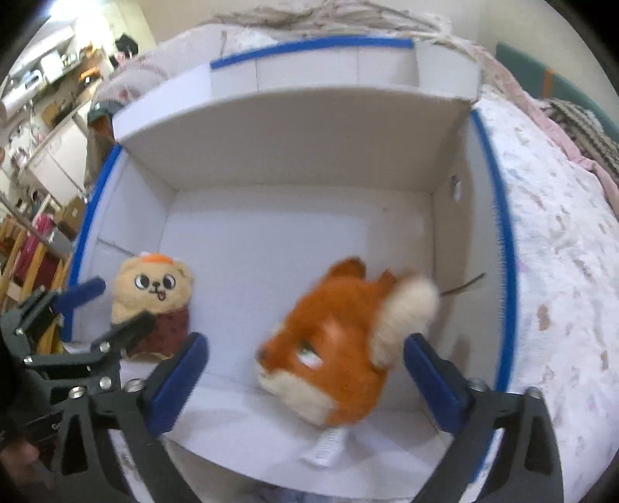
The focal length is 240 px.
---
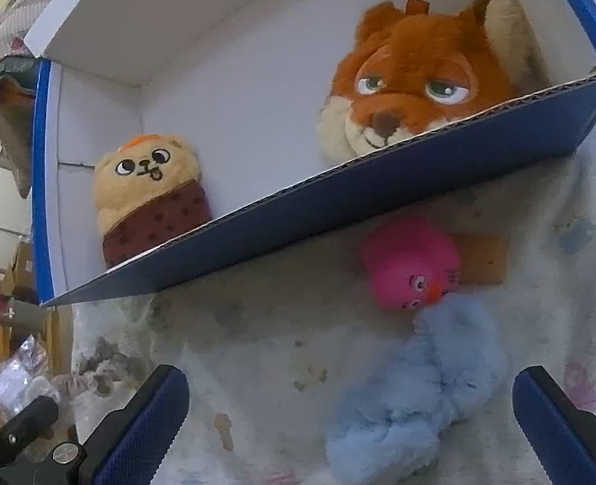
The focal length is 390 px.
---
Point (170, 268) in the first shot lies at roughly 8.0 inches from the camera.
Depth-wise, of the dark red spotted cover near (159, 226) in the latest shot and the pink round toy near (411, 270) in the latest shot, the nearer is the pink round toy.
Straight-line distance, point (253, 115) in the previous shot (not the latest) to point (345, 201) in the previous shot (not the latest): 4.7 inches.
